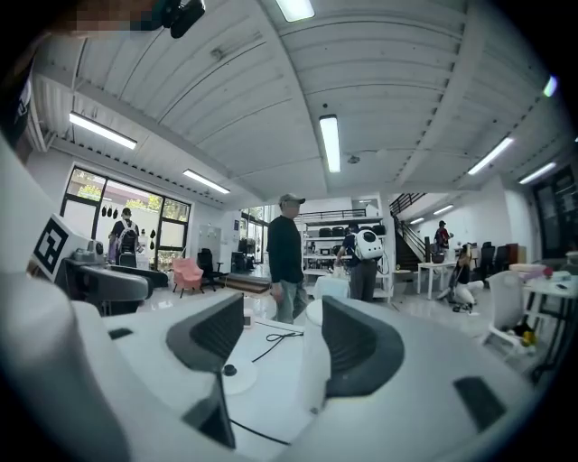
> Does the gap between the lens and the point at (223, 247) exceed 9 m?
No.
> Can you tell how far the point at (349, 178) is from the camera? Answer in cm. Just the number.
295.6
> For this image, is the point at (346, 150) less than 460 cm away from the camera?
Yes.
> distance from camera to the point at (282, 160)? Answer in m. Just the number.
2.460
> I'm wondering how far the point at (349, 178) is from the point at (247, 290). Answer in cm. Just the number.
382.5
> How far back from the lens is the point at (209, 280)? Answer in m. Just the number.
3.466
